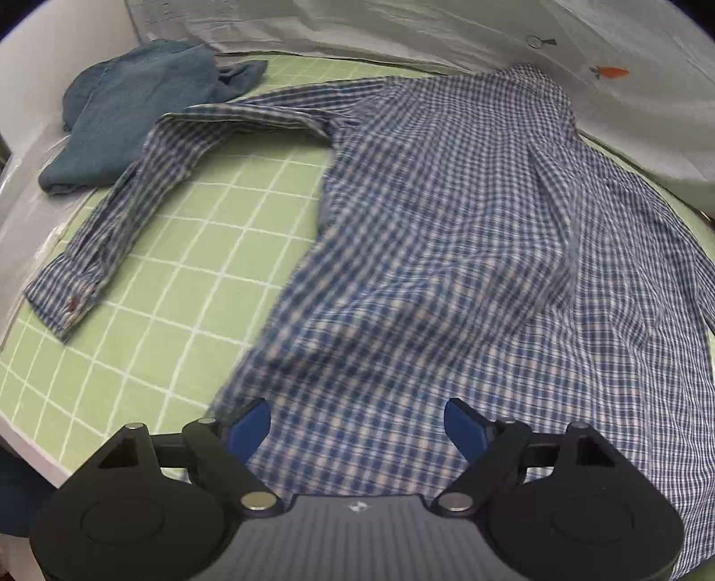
What's the depth of pixel <305, 533> in this frame? (Unit: cm)
5.1 centimetres.
i need the depth for pixel <109, 403>
(Unit: cm)
18.7 centimetres.
Does pixel <336, 550> appear deeper in the image than pixel <132, 170>?
No.
